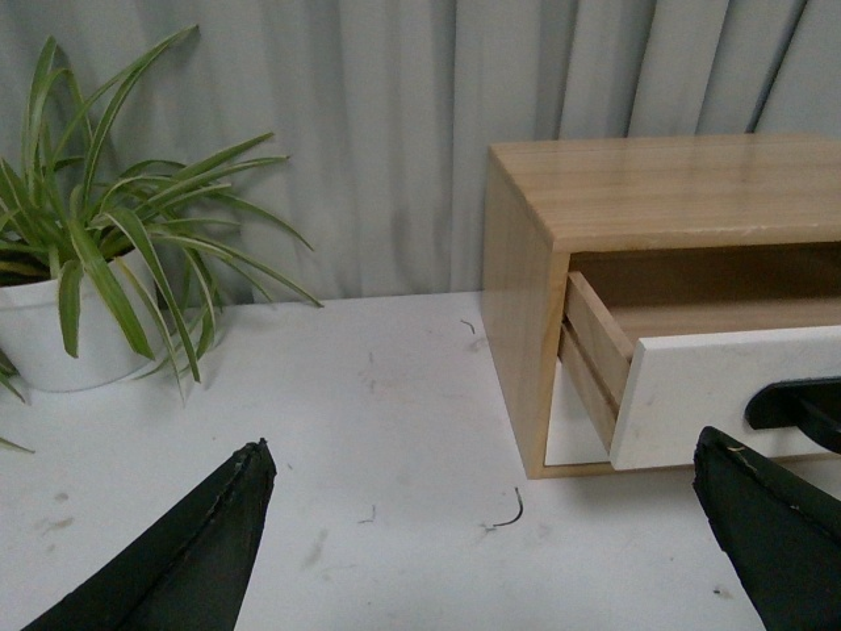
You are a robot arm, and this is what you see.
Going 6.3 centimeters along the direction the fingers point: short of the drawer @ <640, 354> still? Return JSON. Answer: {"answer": true}
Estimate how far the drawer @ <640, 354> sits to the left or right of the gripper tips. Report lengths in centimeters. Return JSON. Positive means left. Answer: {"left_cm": -9.2}
